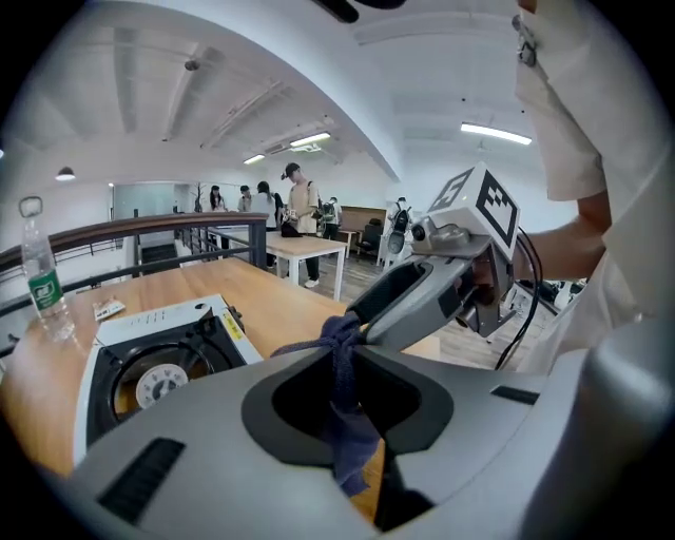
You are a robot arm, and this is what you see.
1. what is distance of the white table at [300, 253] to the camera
It's roughly 115.2 cm from the lens.
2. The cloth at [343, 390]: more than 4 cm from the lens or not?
Yes
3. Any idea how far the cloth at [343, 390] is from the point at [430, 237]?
It comes to 15.1 cm.
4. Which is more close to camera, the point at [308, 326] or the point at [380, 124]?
Should be the point at [308, 326].
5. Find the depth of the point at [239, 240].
Estimated at 122.1 cm.
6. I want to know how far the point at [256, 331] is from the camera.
About 31.8 cm.
